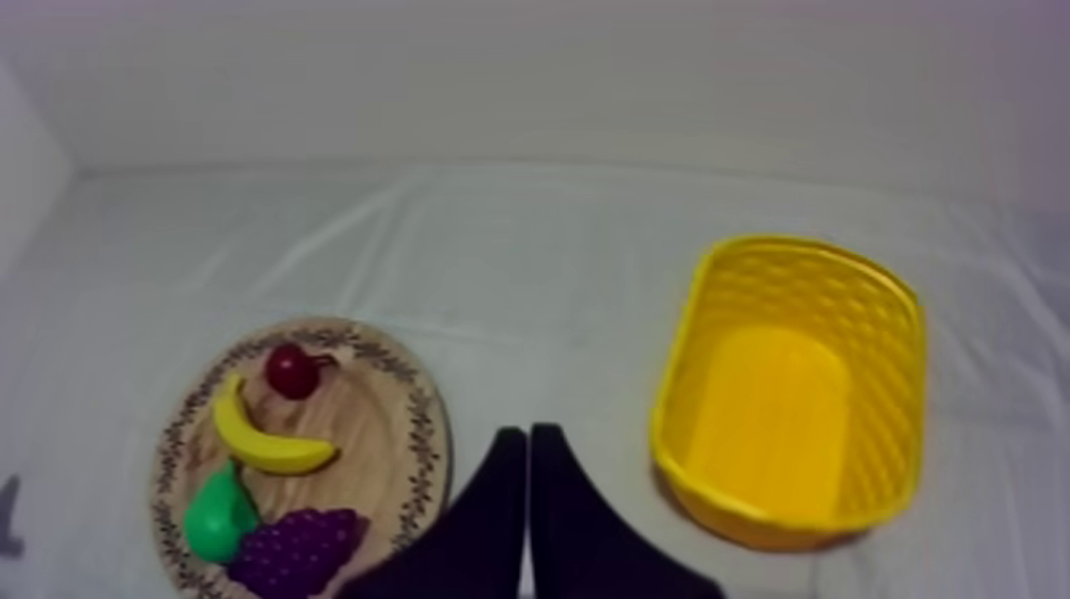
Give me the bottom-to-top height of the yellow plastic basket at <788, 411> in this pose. 10.6 centimetres
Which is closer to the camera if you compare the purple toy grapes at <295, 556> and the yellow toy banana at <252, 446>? The purple toy grapes
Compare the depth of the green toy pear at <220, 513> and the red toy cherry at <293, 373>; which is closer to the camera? The green toy pear
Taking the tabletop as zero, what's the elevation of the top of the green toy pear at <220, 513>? 4.9 centimetres
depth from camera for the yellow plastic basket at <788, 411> 46.8 centimetres
